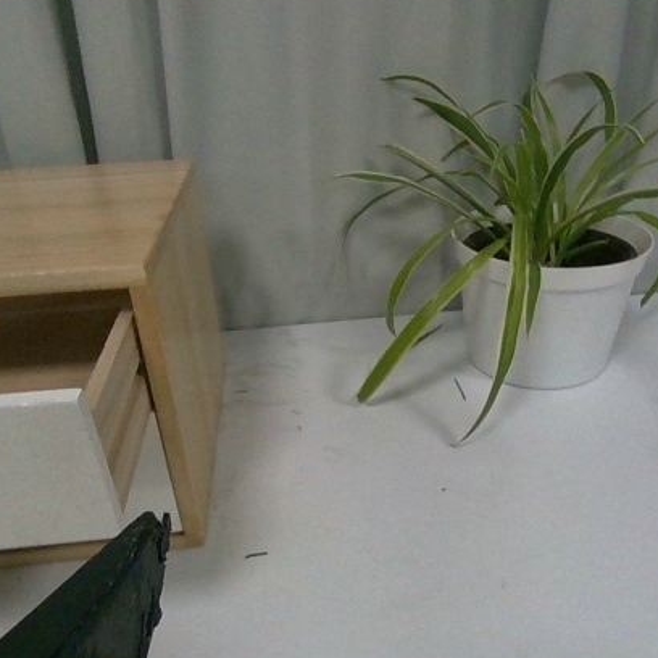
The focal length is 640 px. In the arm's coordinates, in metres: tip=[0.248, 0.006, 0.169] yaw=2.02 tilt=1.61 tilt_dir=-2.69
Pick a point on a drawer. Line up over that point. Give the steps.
Drawer: at (8, 468)
Going straight down, the gripper lands: below the picture
Error right in the picture ≈ -0.155 m
Error up in the picture ≈ 0.142 m
Picture right, in the arm's axes = (cos(yaw), sin(yaw)) = (cos(2.02), sin(2.02)) = (-0.434, 0.901)
Picture up, in the arm's axes = (-sin(yaw), cos(yaw)) = (-0.901, -0.434)
Move = error right × picture right + error up × picture up = -0.155 × (-0.434, 0.901) + 0.142 × (-0.901, -0.434) = (-0.061, -0.201) m
Target = tip + move = (0.248, 0.006) + (-0.061, -0.201) = (0.187, -0.195) m
Distance to move = √((-0.061)² + (-0.201)²) = 0.210 m
Lined up before the move (within 0.02 m)? 0.210 ≥ 0.02, so no
